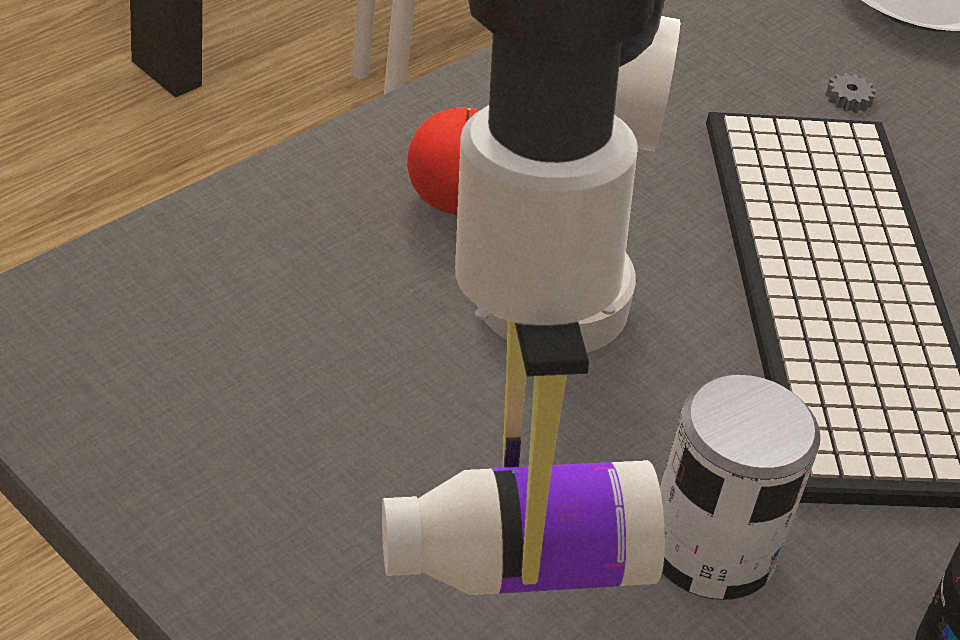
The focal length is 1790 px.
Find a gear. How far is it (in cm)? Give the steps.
Location: (850, 92)
Endpoints: (828, 85), (872, 100)
Span in the image = sqrt((872 - 828)^2 + (100 - 85)^2) = 46 px
True span: about 3.5 cm
Depth = focal length * true span / span in the image = 1790 * 3.5 / 46 = 136.2 cm
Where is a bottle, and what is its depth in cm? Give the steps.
Location: (489, 528)
Endpoints: (382, 537), (663, 521)
Span in the image = sqrt((663 - 382)^2 + (537 - 521)^2) = 281 px
True span: about 10.7 cm
Depth = focal length * true span / span in the image = 1790 * 10.7 / 281 = 68.2 cm
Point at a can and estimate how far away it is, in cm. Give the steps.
Location: (734, 484)
Endpoints: (695, 594), (766, 379)
Span in the image = sqrt((766 - 695)^2 + (594 - 379)^2) = 226 px
True span: about 12.6 cm
Depth = focal length * true span / span in the image = 1790 * 12.6 / 226 = 99.8 cm
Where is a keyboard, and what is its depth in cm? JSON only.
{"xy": [845, 303], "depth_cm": 115.7}
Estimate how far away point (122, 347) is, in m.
1.079
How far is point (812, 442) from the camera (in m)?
0.935
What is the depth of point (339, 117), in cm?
126.3
